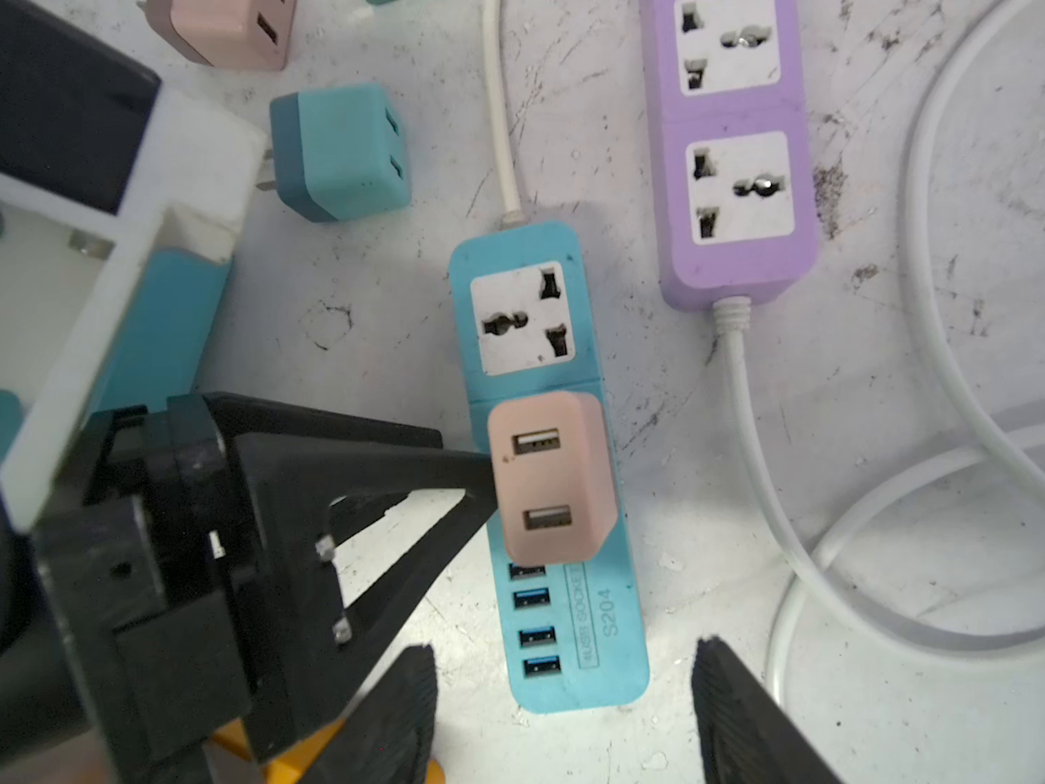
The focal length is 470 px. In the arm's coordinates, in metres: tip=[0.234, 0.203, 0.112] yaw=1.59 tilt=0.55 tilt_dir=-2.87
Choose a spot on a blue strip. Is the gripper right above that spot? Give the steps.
Blue strip: at (625, 667)
Spot straight below the gripper: (584, 569)
Gap right in the image ≈ 0.013 m
Gap up in the image ≈ -0.029 m
Image right, in the arm's axes = (cos(yaw), sin(yaw)) = (cos(1.59), sin(1.59)) = (-0.019, 1.000)
Image up, in the arm's axes = (-sin(yaw), cos(yaw)) = (-1.000, -0.019)
Move = gap right × image right + gap up × image up = 0.013 × (-0.019, 1.000) + (-0.029) × (-1.000, -0.019) = (0.029, 0.014) m
Goal = tip + move = (0.234, 0.203) + (0.029, 0.014) = (0.263, 0.217) m
Length of the move = √(0.029² + 0.014²) = 0.032 m
Lined up (within 0.02 m)? 0.032 ≥ 0.02, so no
